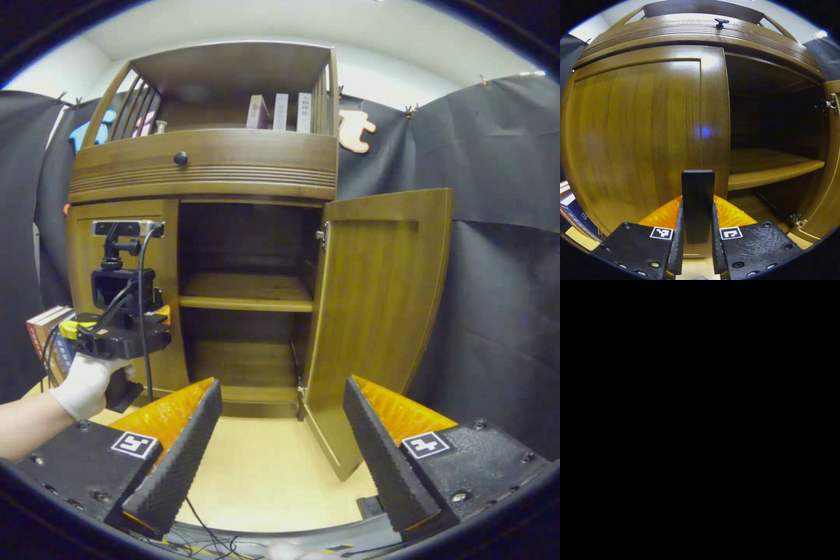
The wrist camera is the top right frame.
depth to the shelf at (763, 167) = 8.0 in.
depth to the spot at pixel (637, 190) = 5.1 in.
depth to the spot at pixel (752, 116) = 20.0 in.
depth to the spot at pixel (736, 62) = 6.5 in.
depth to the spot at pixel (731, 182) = 5.8 in.
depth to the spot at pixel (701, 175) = 4.1 in.
